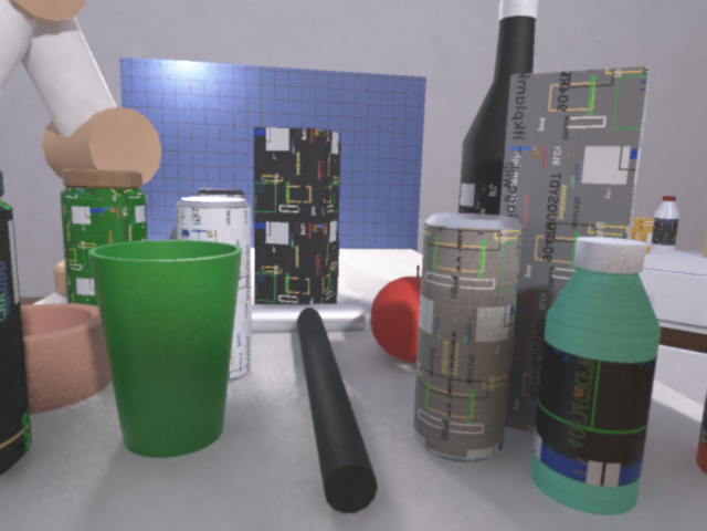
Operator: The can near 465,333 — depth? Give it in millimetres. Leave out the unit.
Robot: 268
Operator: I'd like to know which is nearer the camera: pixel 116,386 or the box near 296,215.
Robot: pixel 116,386
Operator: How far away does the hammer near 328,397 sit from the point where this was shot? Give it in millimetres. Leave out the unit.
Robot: 302
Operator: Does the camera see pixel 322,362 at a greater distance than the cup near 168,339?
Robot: yes
